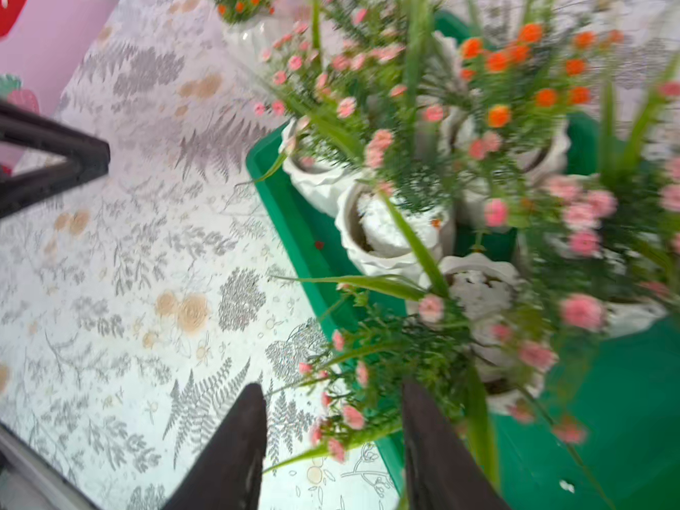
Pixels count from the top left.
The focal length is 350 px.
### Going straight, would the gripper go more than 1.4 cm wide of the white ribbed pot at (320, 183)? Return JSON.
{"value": true}

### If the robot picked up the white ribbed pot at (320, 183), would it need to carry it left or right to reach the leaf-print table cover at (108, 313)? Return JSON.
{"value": "left"}

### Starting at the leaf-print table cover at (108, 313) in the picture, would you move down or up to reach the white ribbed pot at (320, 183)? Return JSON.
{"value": "up"}

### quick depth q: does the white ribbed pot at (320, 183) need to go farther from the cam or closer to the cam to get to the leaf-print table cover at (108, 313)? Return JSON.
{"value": "farther"}

